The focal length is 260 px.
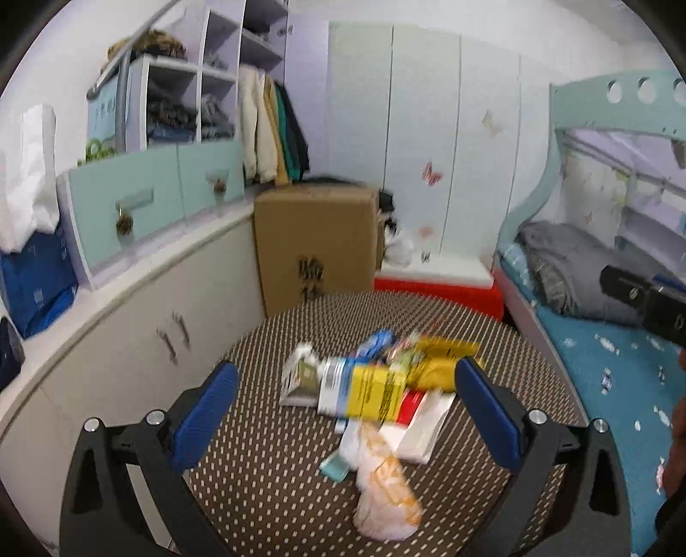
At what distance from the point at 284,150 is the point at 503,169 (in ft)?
4.055

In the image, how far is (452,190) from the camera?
4.573 ft

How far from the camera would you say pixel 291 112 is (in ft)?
3.729

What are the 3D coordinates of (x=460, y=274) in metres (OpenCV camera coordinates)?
(0.635, -0.064, 1.353)

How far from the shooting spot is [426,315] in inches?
19.30

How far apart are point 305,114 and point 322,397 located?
1.467 m

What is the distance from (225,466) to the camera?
0.223 m

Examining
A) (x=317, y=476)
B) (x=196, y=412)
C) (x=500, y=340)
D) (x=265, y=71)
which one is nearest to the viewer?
(x=196, y=412)

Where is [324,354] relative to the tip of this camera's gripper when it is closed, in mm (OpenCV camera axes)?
(-31, 71, 268)

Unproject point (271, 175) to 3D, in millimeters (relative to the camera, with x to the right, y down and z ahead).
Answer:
(-309, -468, 1017)

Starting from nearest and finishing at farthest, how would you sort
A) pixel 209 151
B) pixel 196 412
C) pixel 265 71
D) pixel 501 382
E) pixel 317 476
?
pixel 196 412 < pixel 317 476 < pixel 501 382 < pixel 209 151 < pixel 265 71

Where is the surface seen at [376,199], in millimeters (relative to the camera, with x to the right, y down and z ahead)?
(123, -338, 985)

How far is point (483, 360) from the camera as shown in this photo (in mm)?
378

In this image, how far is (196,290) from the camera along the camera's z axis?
677 mm

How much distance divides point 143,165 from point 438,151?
1.418 meters

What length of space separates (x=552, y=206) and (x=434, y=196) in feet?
2.760

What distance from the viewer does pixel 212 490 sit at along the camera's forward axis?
7.57 inches

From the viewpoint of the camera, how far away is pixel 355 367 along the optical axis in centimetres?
28.8

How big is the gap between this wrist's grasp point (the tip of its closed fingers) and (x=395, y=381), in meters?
0.171

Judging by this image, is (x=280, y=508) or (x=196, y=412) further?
(x=280, y=508)

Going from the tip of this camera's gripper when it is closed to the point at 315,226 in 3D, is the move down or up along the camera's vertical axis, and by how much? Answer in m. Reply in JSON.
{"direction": "up", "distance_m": 0.242}

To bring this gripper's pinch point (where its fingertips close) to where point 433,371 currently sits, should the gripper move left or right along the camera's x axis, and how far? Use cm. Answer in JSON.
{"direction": "right", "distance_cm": 10.8}

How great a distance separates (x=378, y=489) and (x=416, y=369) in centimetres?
16.9

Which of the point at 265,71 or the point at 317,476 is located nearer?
the point at 317,476

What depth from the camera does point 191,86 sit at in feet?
1.900

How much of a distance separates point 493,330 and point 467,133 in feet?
4.266
